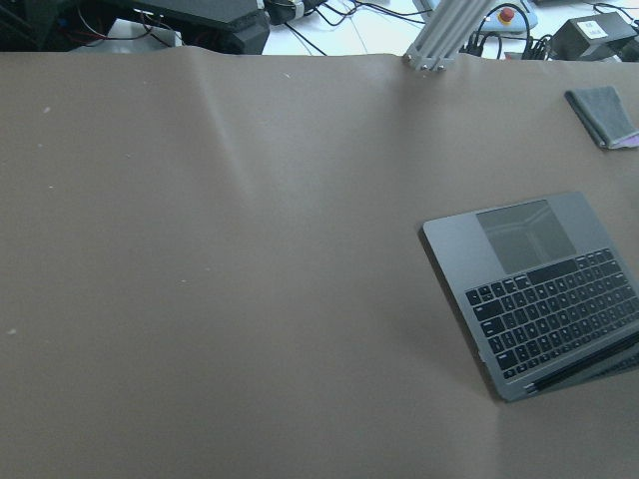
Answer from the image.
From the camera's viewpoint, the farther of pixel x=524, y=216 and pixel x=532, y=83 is pixel x=532, y=83.
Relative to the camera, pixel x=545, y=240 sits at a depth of 60 cm.
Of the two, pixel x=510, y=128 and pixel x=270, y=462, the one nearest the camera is pixel x=270, y=462.
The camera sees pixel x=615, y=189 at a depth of 73 cm.
